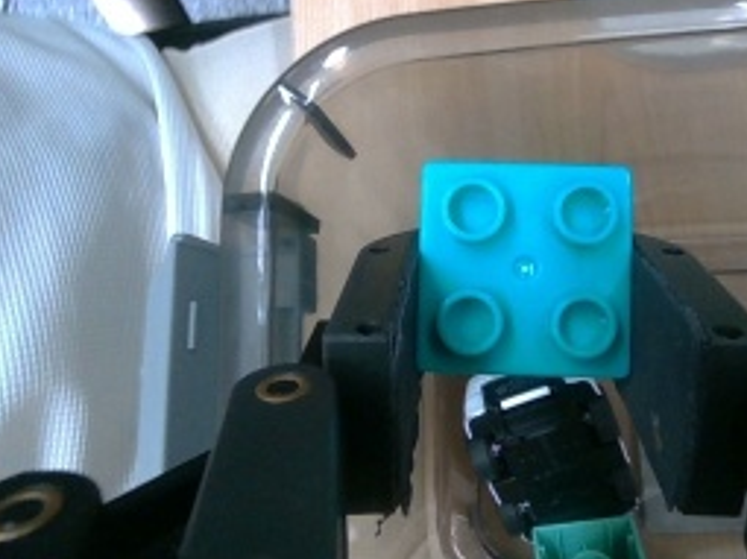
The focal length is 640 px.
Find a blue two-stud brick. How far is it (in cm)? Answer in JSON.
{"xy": [522, 223], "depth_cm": 10.2}
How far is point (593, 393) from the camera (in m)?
0.178
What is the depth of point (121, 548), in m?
0.062
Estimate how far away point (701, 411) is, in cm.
7.5
